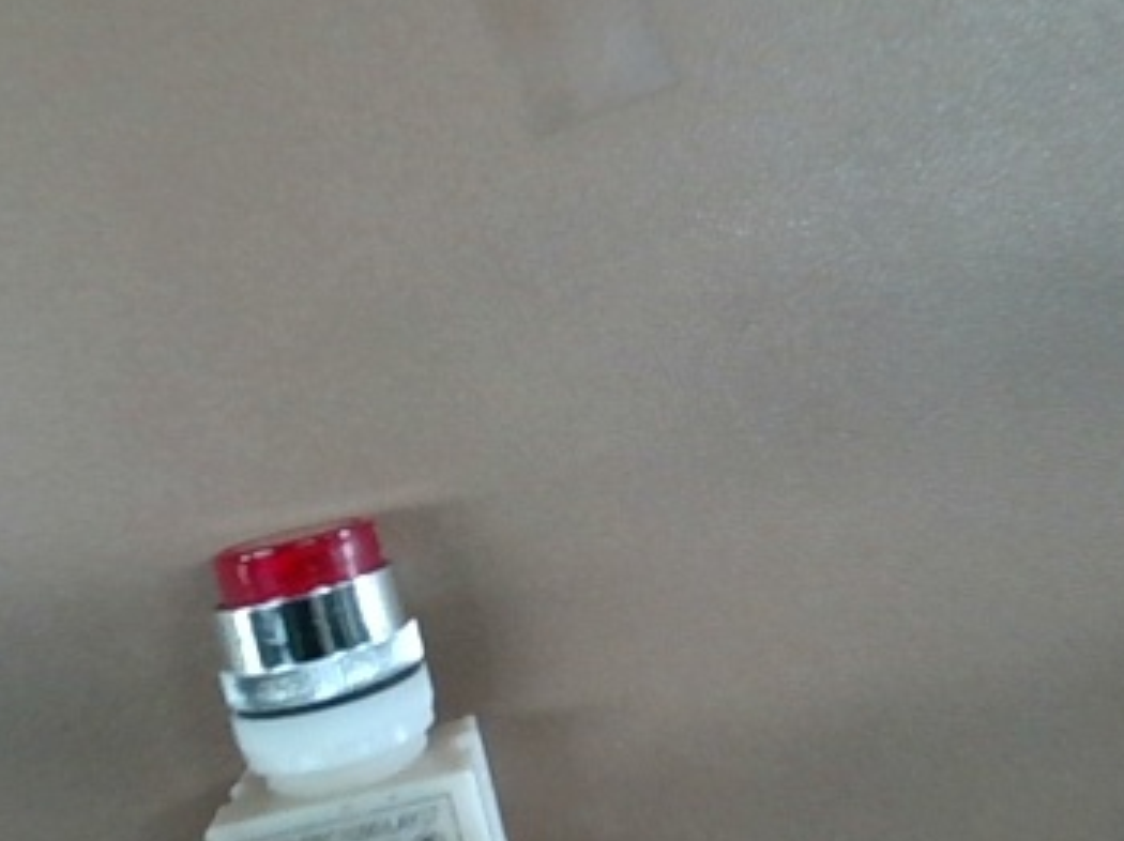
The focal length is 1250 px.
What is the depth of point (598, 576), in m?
0.184
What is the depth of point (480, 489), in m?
0.184
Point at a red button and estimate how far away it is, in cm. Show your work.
Location: (274, 569)
Opposite edges: (220, 582), (375, 544)
Apparent span = √((375 − 220)² + (582 − 544)²) = 160 px
Real span ≈ 2.2 cm
Distance from the camera = focal length × real span / apparent span = 1250 × 2.2 / 160 = 17.2 cm
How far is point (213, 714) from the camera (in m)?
0.187
